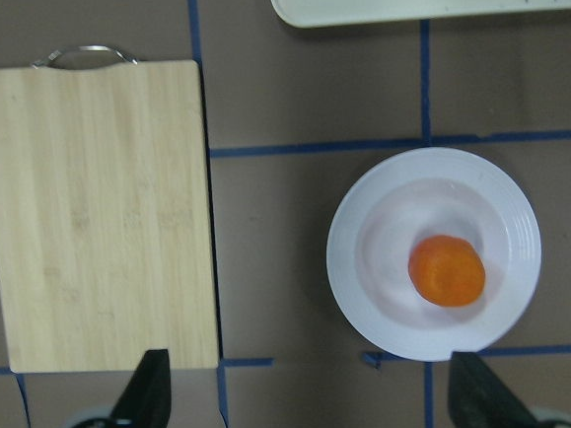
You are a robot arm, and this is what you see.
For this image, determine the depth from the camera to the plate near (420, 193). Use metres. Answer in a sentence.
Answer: In camera coordinates, the plate near (420, 193) has a depth of 0.49 metres.
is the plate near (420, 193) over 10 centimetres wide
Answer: Yes.
